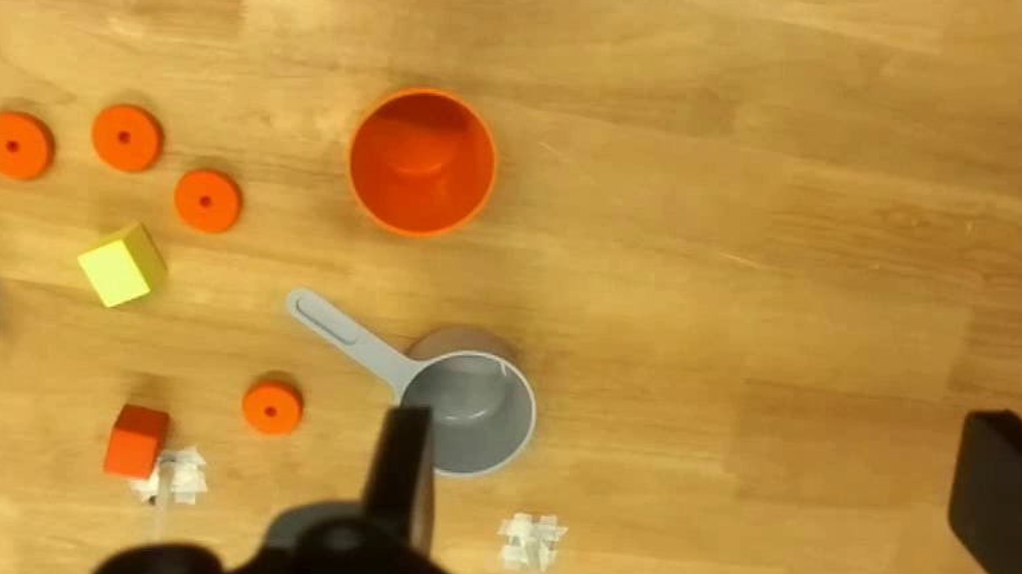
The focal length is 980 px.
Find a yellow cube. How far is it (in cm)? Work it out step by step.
Pixel: (122, 264)
Opposite edges: (91, 284), (155, 249)
Apparent span = √((155 - 91)² + (284 - 249)²) = 73 px
Real span ≈ 4.0 cm
Depth = focal length · real span / apparent span = 980 · 4.0 / 73 = 53.7 cm
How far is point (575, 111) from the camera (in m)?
0.59
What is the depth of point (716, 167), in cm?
61.3
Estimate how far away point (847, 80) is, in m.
0.60
